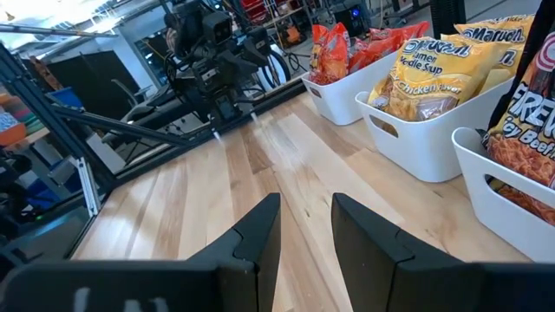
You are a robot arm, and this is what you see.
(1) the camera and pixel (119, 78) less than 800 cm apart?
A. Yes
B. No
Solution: A. Yes
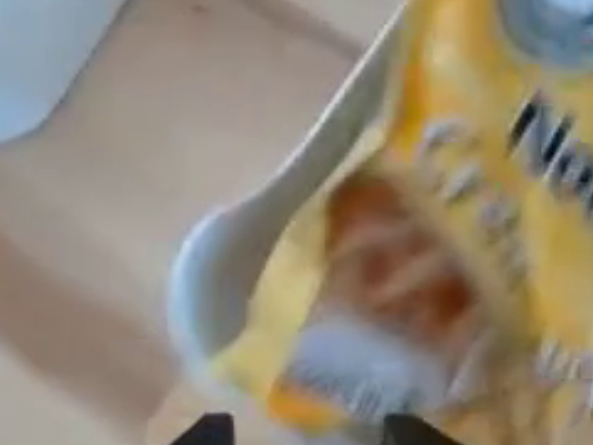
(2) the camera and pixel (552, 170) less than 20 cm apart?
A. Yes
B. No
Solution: A. Yes
